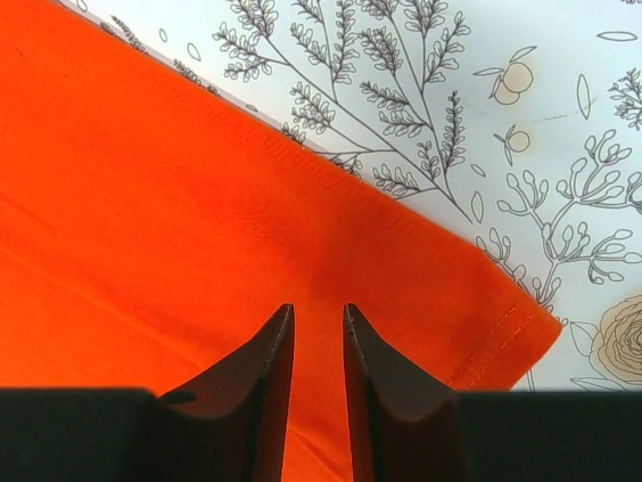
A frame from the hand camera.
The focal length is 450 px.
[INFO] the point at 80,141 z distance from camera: 184 millimeters.
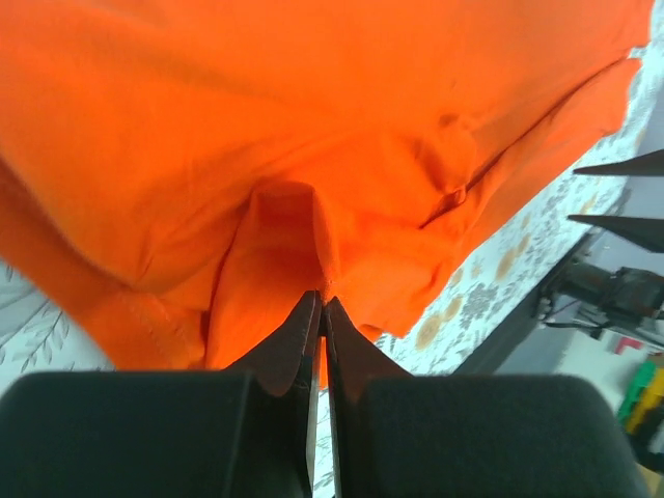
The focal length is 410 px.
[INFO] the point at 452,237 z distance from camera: 292 millimeters.
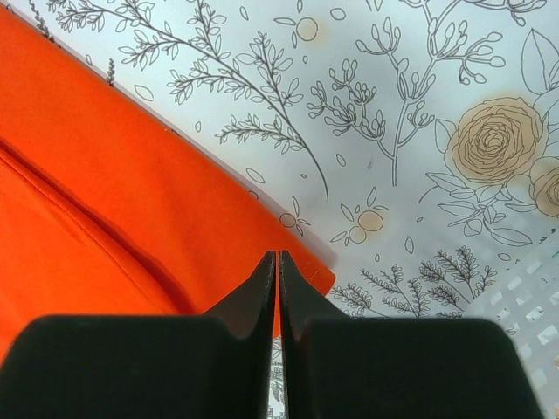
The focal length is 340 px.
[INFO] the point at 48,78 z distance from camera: 163 millimeters.
